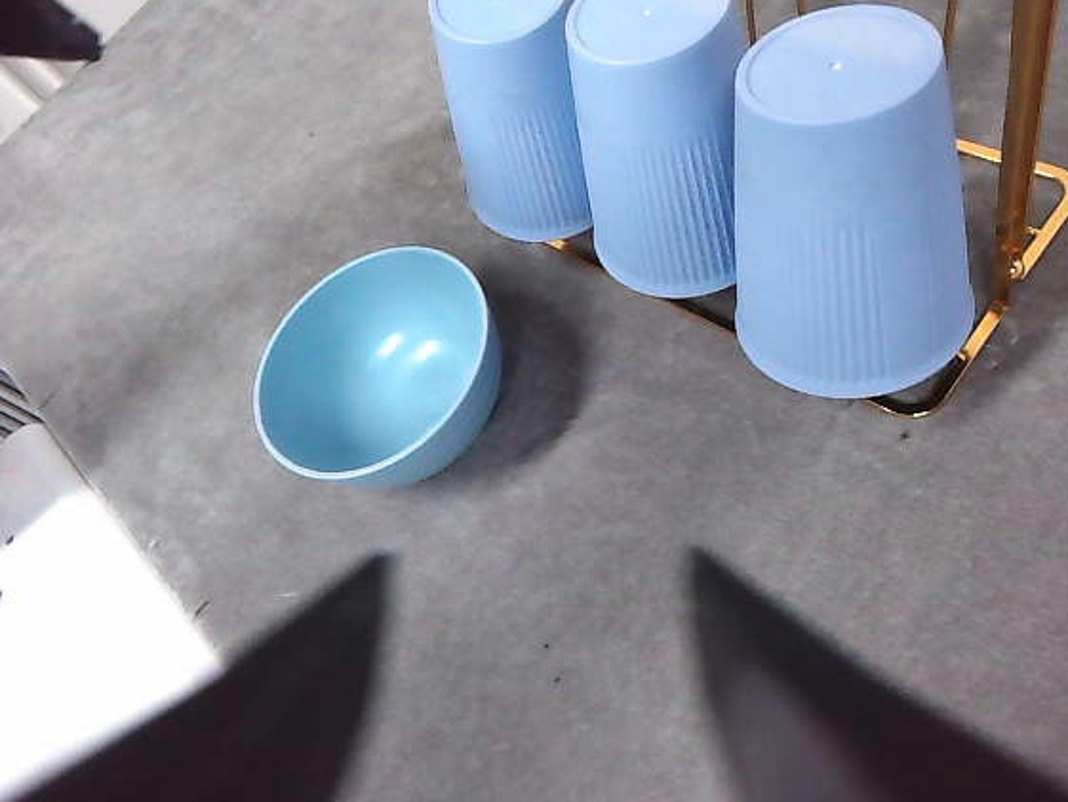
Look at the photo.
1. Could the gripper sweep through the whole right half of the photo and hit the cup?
yes
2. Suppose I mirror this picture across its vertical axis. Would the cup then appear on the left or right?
left
